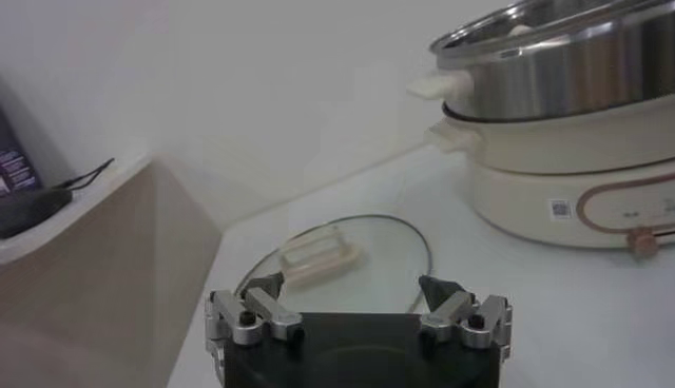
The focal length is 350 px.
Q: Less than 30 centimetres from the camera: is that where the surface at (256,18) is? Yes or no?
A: no
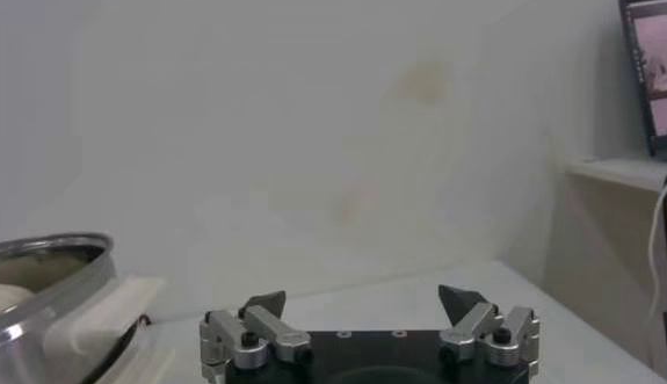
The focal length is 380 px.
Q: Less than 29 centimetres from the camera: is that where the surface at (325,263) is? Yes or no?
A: no
